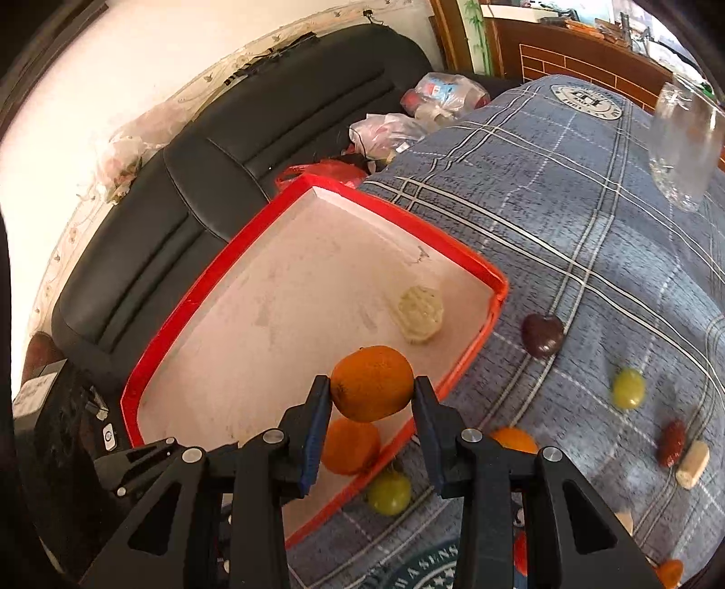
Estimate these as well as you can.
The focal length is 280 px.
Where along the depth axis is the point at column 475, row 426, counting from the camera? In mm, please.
149 mm
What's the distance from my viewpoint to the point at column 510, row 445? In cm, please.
11.6 cm
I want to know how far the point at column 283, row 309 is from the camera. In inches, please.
8.3 in
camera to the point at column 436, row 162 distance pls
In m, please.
0.238 m
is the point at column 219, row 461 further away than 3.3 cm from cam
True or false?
true
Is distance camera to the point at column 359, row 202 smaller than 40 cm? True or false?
true
